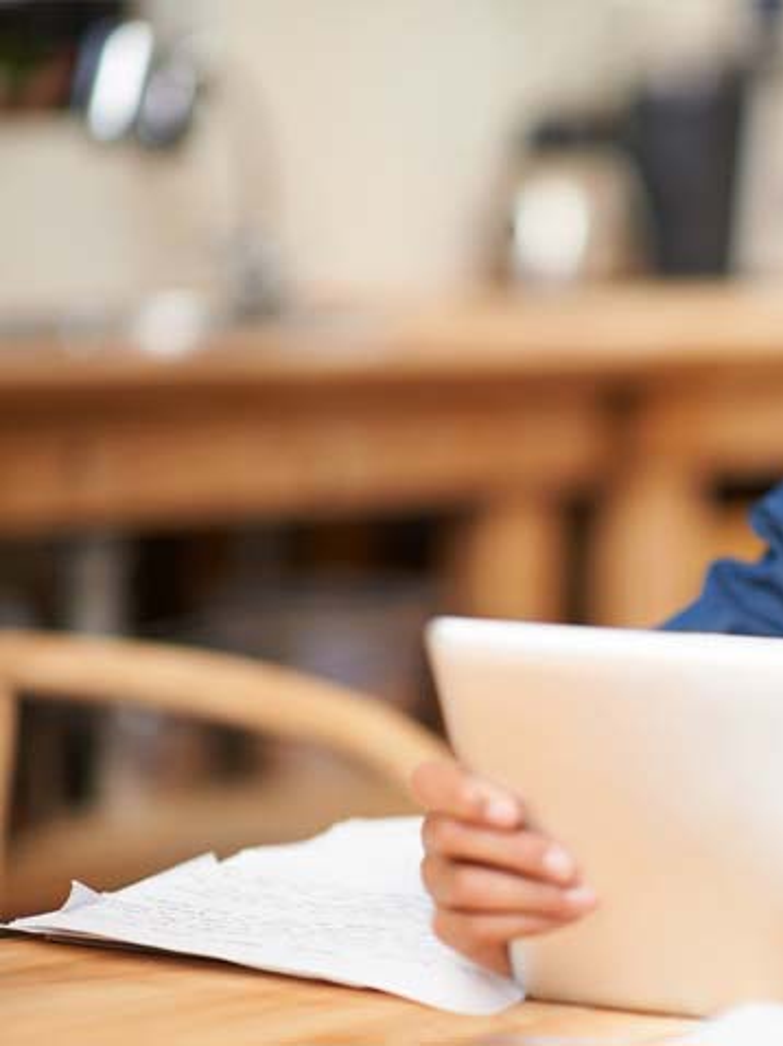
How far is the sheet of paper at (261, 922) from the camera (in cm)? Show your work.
Edge pixels: (19, 918), (507, 1009)
Real size ≈ 18.5 cm
Size in pixels = sqrt((507 - 19)^2 + (1009 - 918)^2) = 496 px
Focal length ≈ 3830 px
Distance = focal length * real size / size in pixels = 3830 * 18.5 / 496 = 142.9 cm
